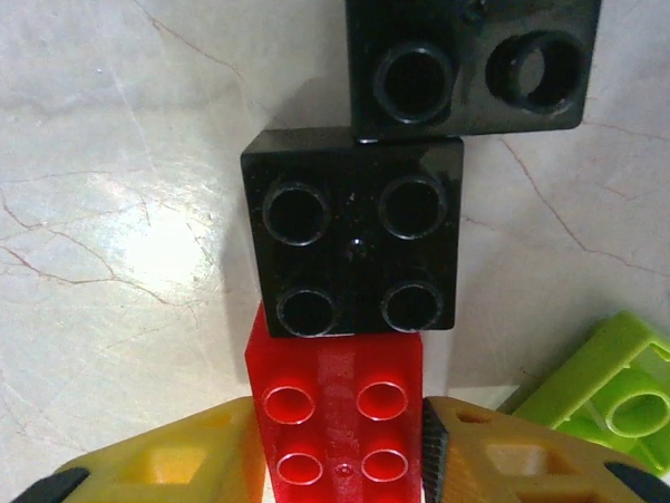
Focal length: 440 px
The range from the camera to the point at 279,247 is three inches.
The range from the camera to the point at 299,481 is three inches.
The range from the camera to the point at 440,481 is three inches.
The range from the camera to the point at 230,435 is three inches.
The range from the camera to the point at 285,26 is three inches.
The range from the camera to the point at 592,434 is four inches.
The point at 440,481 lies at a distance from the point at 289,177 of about two inches.
